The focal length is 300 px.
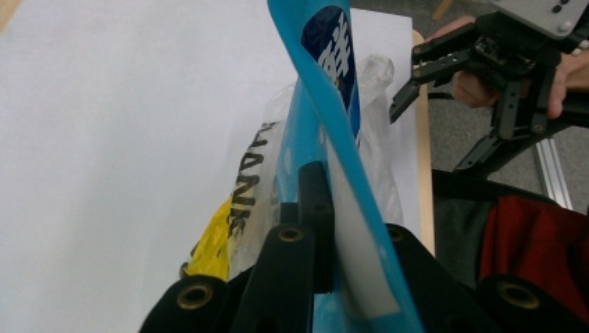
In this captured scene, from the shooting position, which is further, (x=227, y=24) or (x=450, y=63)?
(x=227, y=24)

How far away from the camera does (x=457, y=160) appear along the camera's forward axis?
3.844 ft

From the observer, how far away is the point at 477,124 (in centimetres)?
123.9

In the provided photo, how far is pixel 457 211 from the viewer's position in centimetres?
43.6

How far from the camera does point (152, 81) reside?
0.35 metres

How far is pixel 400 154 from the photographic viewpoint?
1.146 ft

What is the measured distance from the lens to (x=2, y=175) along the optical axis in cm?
29.5

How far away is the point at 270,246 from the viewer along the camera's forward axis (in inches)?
2.67

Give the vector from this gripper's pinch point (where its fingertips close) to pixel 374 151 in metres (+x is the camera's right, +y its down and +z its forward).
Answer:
(0.081, -0.024, 0.229)

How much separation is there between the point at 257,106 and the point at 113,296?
0.781 feet

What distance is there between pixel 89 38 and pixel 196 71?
0.451ft

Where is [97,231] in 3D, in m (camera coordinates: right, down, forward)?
(-0.188, 0.062, 0.286)

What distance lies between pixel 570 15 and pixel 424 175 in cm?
19.0

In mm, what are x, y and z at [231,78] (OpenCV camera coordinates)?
(-77, -106, 363)

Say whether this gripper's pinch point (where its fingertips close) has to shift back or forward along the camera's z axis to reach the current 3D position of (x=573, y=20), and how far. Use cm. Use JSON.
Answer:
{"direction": "forward", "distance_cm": 8.0}

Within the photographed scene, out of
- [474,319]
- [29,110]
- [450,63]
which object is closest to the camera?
[474,319]

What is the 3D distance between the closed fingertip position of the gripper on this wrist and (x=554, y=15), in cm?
21.2

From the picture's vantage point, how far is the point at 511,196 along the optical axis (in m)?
0.45

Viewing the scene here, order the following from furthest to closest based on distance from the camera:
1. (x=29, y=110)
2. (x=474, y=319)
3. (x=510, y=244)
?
(x=510, y=244) → (x=29, y=110) → (x=474, y=319)

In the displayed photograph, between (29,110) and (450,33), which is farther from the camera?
(29,110)

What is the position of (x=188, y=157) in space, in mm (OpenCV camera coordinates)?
(-114, -10, 322)

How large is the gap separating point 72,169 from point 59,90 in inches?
3.95

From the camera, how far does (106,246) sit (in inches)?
11.10

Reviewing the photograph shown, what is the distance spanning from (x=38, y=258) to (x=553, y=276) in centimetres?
54.6

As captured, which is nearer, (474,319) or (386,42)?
(474,319)

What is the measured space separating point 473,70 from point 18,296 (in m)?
0.45

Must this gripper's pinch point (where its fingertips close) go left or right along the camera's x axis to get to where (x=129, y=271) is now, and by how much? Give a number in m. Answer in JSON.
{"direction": "left", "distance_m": 0.162}
